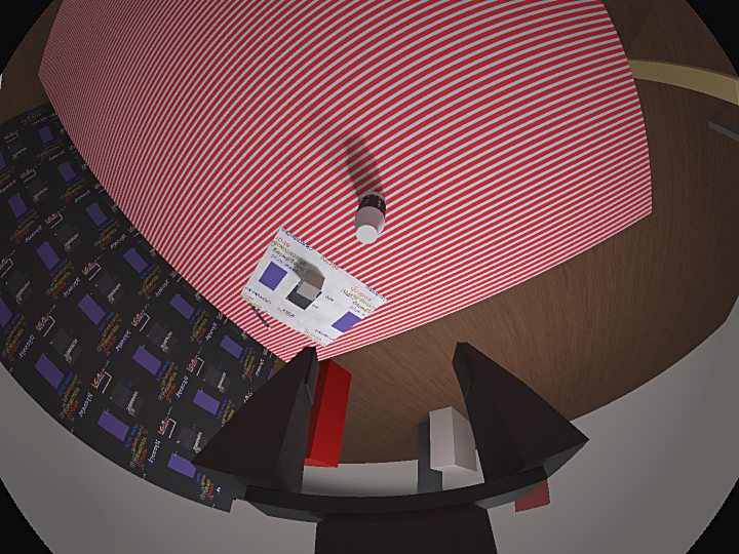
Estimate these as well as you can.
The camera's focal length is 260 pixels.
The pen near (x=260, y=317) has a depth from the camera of 0.665 meters.
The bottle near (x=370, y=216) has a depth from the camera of 0.365 meters.
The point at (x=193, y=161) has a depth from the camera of 0.403 meters.
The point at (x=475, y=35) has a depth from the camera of 0.244 meters.
